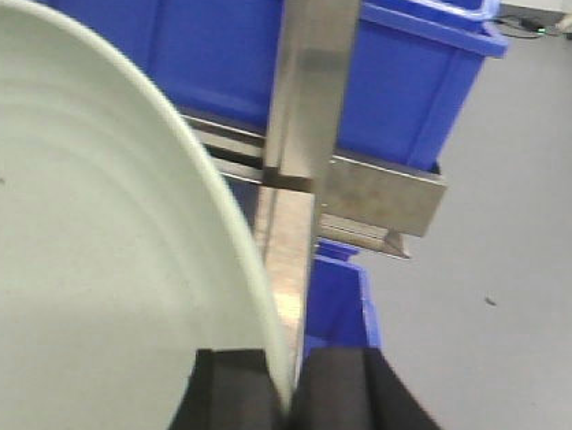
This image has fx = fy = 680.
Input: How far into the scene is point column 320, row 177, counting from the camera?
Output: Approx. 64.7 centimeters
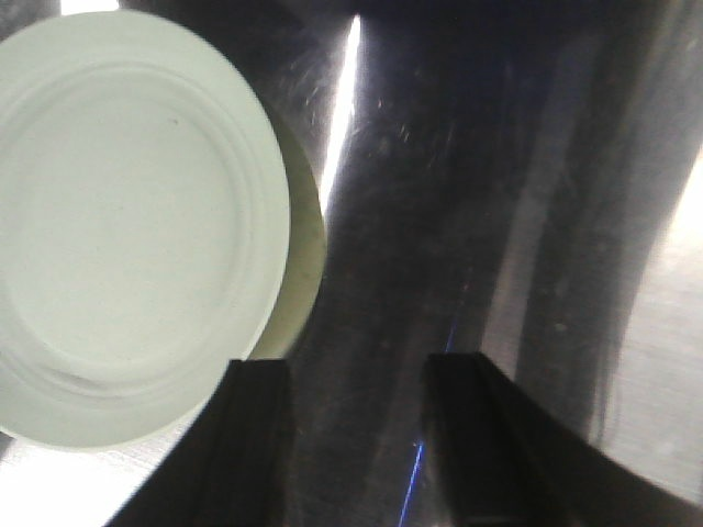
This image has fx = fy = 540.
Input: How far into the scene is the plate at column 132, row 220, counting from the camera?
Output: Approx. 28.6 centimeters
